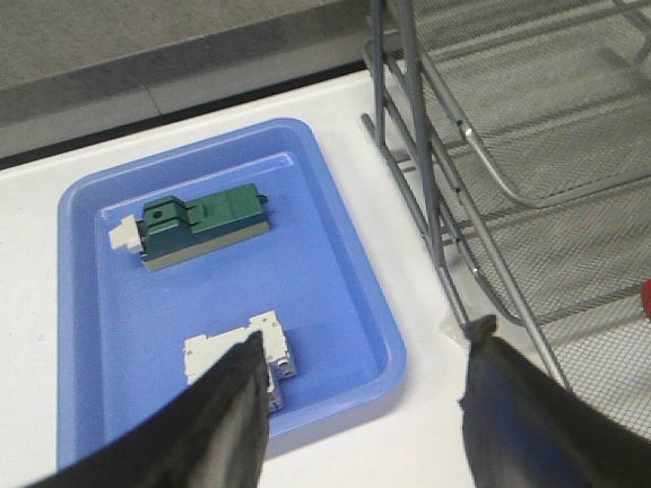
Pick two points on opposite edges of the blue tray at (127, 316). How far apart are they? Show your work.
Actual span ≈ 25.7 cm
Edge pixels: (59, 342), (363, 251)
Apparent span = √((363 − 59)² + (342 − 251)²) = 317 px
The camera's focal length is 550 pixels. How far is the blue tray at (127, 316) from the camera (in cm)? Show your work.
Depth = focal length × actual span / apparent span = 550 × 25.7 / 317 = 44.6 cm
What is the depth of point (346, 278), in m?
0.482
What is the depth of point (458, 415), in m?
0.412
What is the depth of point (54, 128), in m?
0.610
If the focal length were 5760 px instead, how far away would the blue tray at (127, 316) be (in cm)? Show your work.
Depth = focal length × actual span / apparent span = 5760 × 25.7 / 317 = 467.0 cm
